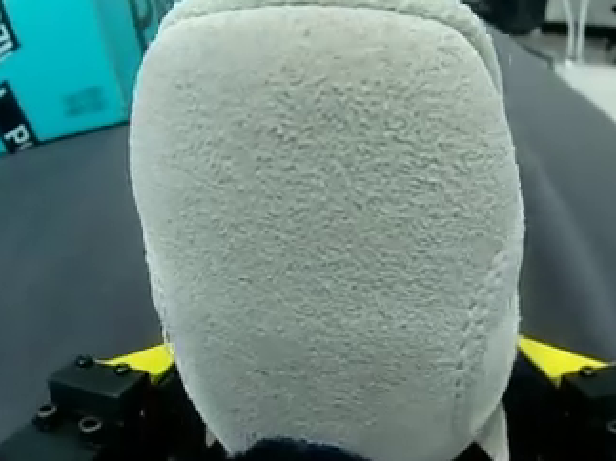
Between the spot at [304, 122] and the spot at [35, 20], how far is it? (Unit: inches) 14.2 inches.
Is the spot at [82, 90] nearer than 9 inches to the camera or not? No.
How far does the spot at [605, 109] sit from the spot at [82, 90]? (Unit: inches) 91.1 inches.
How much distance separates the camera from the spot at [571, 157]? (Unit: inches) 7.8 inches.
Estimate the real-world distance between the spot at [571, 157] and the spot at [294, 172]. (Unit: inches) 8.5 inches.
What's the depth of the spot at [35, 20] in this frame? (Unit: inches) 10.2 inches.
